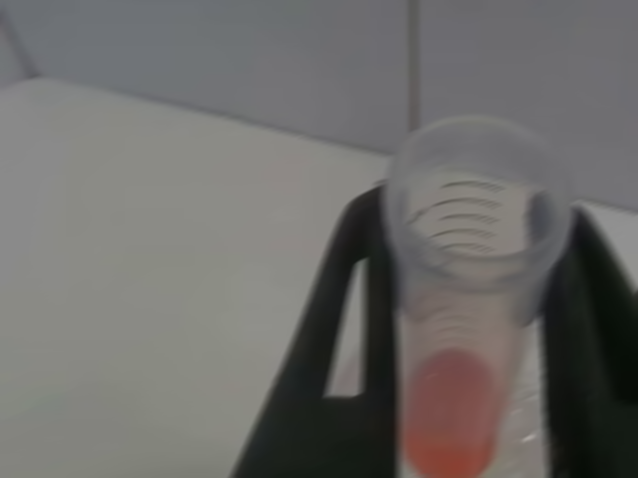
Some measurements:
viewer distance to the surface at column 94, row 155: 520 mm
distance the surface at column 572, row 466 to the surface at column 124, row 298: 354 mm
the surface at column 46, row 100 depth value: 596 mm
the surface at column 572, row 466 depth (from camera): 77 mm
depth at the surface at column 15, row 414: 343 mm
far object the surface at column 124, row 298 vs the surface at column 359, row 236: the surface at column 124, row 298
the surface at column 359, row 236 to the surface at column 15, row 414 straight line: 297 mm
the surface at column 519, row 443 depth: 275 mm
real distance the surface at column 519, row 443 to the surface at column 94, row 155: 404 mm
